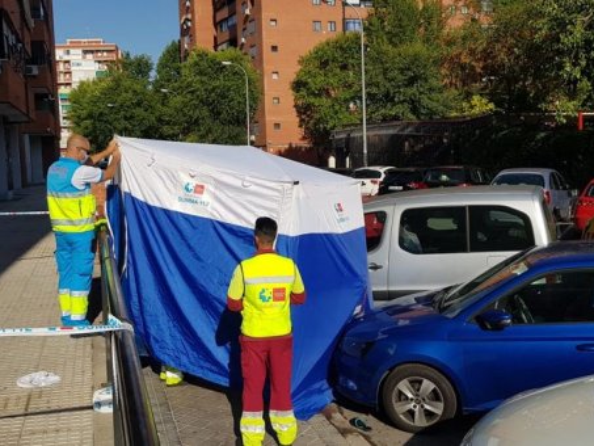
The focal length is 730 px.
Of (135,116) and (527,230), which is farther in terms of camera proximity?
(135,116)

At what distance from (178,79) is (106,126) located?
7.94 metres

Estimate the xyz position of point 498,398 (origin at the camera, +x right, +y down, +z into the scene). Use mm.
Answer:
(1443, 1252, 5295)

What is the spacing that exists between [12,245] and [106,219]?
783cm

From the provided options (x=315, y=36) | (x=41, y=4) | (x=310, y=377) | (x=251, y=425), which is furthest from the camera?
(x=315, y=36)

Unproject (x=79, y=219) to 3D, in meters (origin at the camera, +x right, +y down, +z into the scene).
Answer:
(-1.94, -0.03, 6.47)

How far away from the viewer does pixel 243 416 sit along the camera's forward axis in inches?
196

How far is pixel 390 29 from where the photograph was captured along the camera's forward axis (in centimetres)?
6085

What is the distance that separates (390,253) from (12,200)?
2600 cm

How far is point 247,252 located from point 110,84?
66068 mm

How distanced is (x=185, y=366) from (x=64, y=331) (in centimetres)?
199

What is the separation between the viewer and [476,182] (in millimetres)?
23129

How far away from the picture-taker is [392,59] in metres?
52.6

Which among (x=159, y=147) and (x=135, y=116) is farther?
(x=135, y=116)

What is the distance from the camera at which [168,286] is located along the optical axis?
6.09 meters

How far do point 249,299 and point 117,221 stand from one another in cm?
245

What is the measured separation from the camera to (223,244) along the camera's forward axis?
599 centimetres

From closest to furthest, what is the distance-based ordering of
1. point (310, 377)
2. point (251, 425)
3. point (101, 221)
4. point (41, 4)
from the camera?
1. point (251, 425)
2. point (310, 377)
3. point (101, 221)
4. point (41, 4)

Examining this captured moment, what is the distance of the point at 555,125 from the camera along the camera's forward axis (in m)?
31.0

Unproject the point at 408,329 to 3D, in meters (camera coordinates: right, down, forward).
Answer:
(0.84, 0.81, 5.59)

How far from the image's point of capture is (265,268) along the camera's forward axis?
16.2 ft

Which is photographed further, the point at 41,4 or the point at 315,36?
the point at 315,36

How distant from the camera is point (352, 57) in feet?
202
